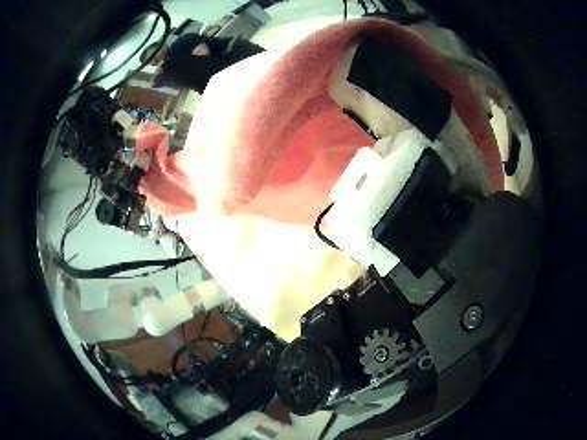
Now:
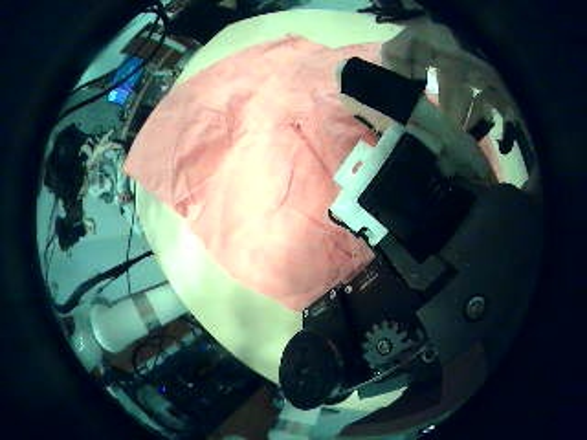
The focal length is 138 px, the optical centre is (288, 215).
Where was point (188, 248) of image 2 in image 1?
[225, 241]
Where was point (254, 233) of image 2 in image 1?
[259, 214]
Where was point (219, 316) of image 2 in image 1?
[248, 284]
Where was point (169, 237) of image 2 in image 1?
[211, 239]
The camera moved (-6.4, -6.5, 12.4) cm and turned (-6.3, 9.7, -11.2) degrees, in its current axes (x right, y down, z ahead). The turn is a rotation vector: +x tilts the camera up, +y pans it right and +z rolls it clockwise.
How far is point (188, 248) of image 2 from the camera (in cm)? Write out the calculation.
Same point in image 1: (225, 241)
Lens distortion: too large to triangulate
Depth ≈ 20.1 cm
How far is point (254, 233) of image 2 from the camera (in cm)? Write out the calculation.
Same point in image 1: (259, 214)
Lens distortion: small
Without the rotation = (259, 214) rotated by (6.3, -9.7, 11.2) degrees = (236, 190)
Disparity in y = 190 − 233 = -43 px
Pixels from centre = 190 − 215 = -25 px
Depth = (focal length × move down − pixels from centre × move ahead) / disparity = (138 × (-6.5) − (-25) × 12.4) / (-43) = (-897 − (-310)) / (-43) = -587 / (-43) = 13.7 cm
